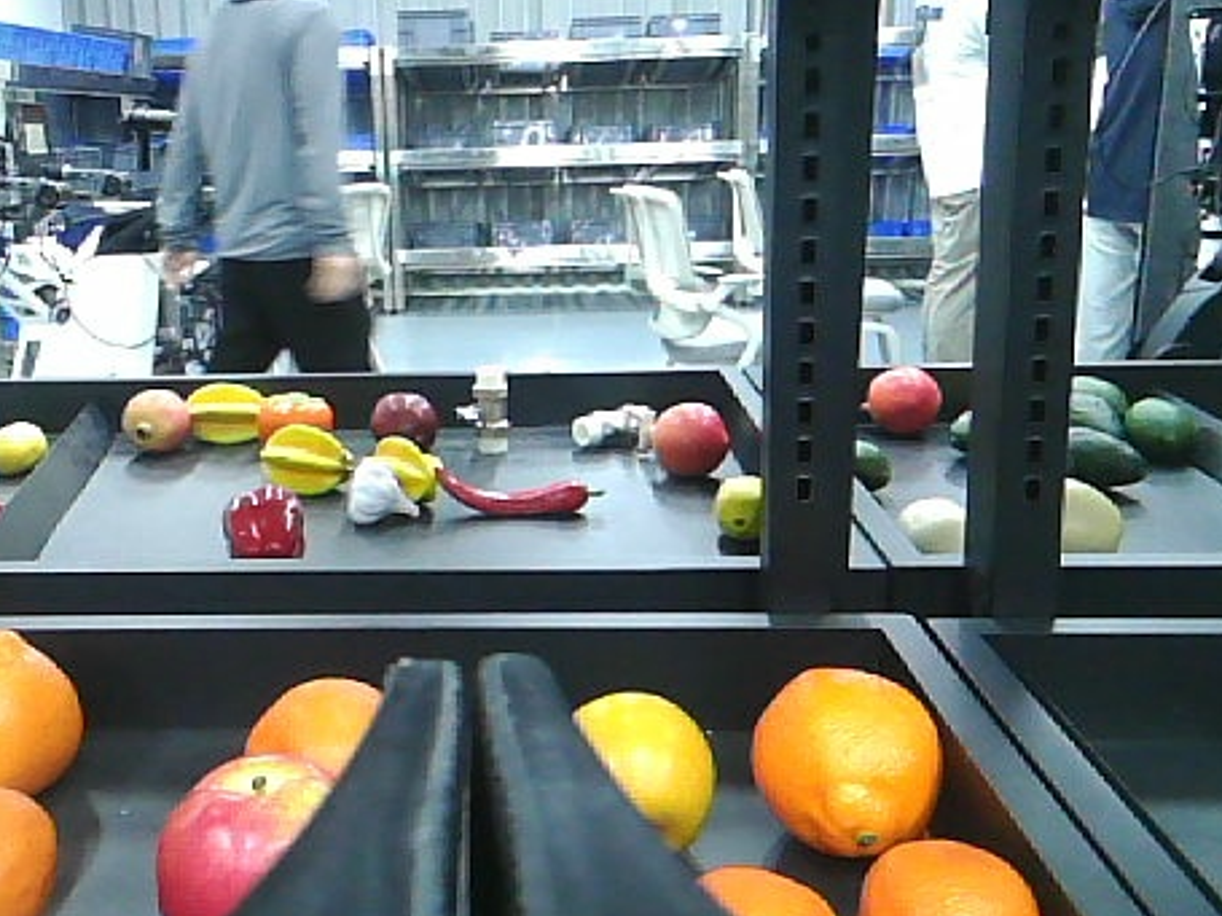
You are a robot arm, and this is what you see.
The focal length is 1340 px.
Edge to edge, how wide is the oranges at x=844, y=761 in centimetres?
around 9.0 cm
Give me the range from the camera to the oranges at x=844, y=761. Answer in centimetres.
around 64.6 cm
